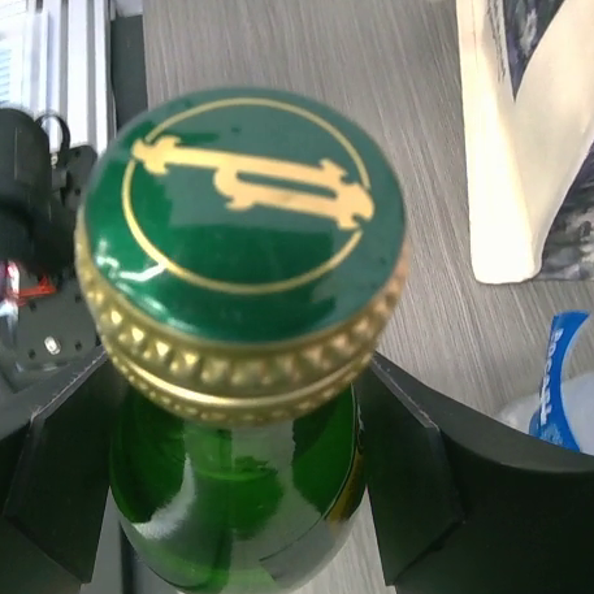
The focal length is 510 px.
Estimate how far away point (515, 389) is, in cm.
33.5
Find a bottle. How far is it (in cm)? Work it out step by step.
Pixel: (242, 224)
Edge pixels: (106, 350), (374, 341)
Span in pixels = sqrt((374 - 106)^2 + (350 - 341)^2) = 268 px
Real span ≈ 4.0 cm
Depth = focal length * real span / span in pixels = 510 * 4.0 / 268 = 7.6 cm
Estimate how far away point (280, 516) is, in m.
0.114
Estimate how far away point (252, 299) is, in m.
0.068
